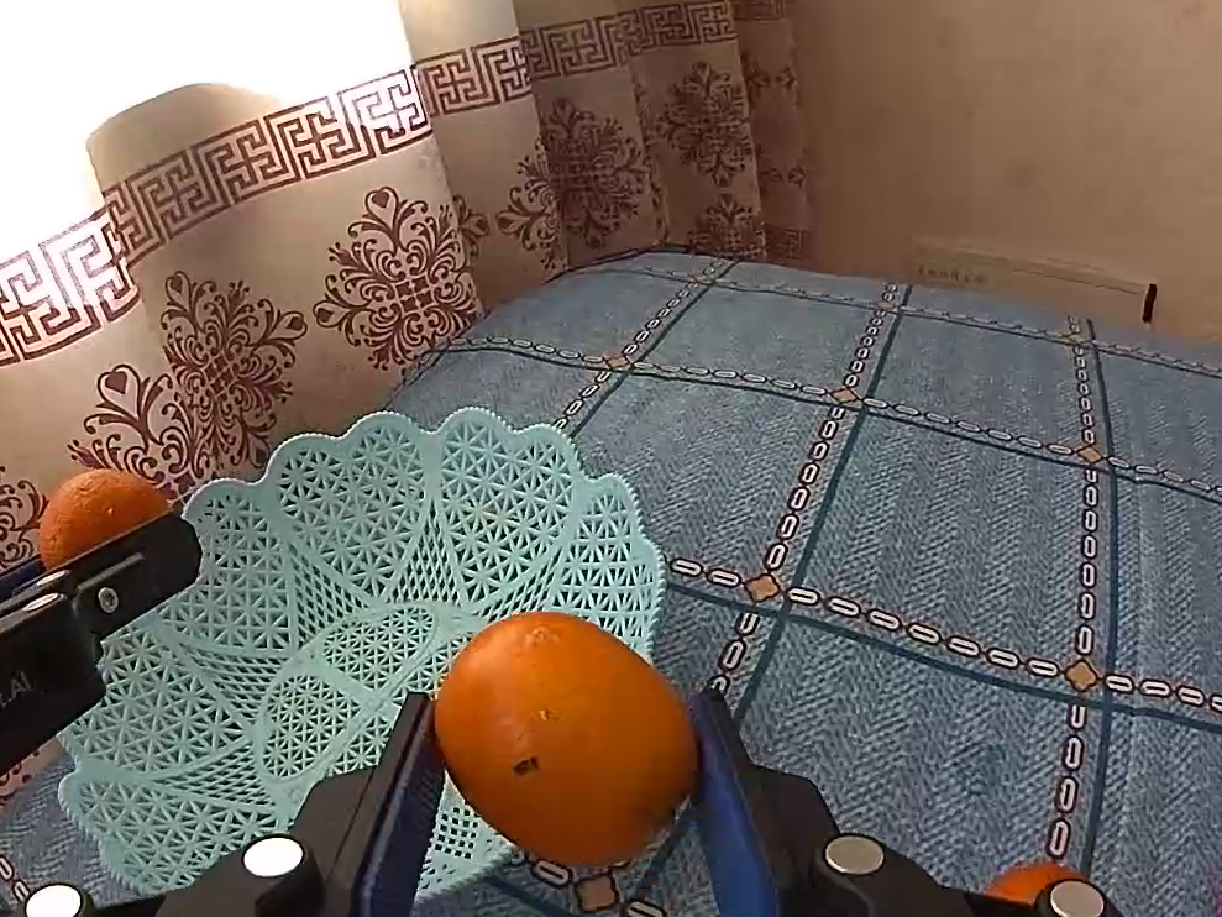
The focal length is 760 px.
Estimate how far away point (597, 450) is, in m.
0.359
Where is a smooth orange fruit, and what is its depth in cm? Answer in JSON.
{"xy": [560, 731], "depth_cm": 10.2}
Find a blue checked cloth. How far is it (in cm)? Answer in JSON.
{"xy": [1123, 602], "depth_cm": 23.6}
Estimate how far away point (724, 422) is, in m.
0.356
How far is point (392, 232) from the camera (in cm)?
45.4
